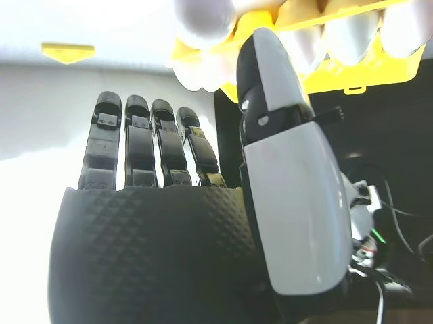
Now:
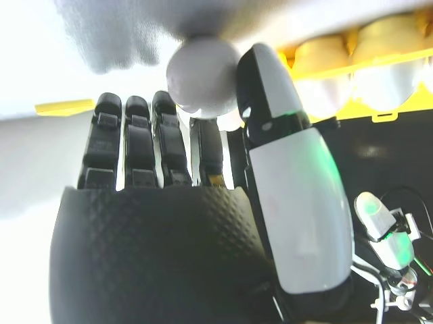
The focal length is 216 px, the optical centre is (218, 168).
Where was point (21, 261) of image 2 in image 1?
[8, 206]
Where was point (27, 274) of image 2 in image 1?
[12, 219]
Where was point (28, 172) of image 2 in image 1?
[21, 120]
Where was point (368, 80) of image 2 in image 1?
[335, 32]
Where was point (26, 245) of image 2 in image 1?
[14, 191]
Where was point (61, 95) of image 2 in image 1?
[67, 35]
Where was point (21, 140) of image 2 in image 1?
[17, 88]
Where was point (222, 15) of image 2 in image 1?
out of view
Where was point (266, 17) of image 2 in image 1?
out of view
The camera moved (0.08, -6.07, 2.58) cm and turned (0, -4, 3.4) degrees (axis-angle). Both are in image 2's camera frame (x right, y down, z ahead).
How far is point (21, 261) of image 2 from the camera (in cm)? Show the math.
In image 1: (8, 206)
Lens distortion: too large to triangulate
Estimated depth ≈ 29.2 cm
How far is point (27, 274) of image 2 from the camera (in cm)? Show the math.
In image 1: (12, 219)
Lens distortion: too large to triangulate
Estimated depth ≈ 29.4 cm
